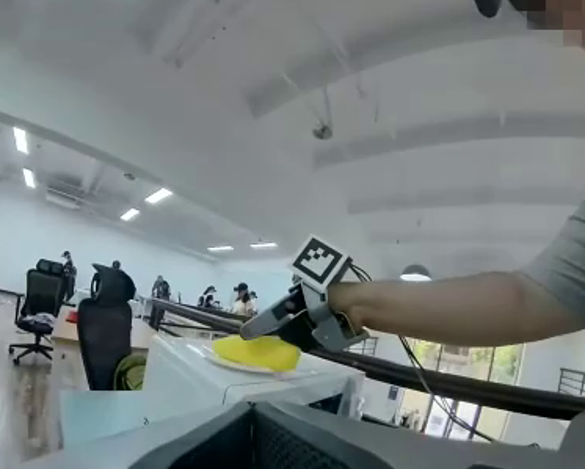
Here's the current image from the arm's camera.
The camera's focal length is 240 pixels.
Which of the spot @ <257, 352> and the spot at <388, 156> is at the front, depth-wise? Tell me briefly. The nearer one is the spot @ <257, 352>.
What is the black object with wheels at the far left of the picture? It is an office chair.
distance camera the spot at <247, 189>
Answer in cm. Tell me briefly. 307 cm, roughly.
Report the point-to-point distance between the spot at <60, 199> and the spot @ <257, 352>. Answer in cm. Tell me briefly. I'd say 670 cm.
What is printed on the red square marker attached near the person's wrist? The square marker isn't red; it is black and white, with a blocky pattern printed on it.
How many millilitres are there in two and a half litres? There are 2,500 millilitres in two and a half litres.
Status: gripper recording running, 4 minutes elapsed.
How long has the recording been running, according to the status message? 4 minutes
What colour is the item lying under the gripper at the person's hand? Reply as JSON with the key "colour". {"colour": "yellow"}
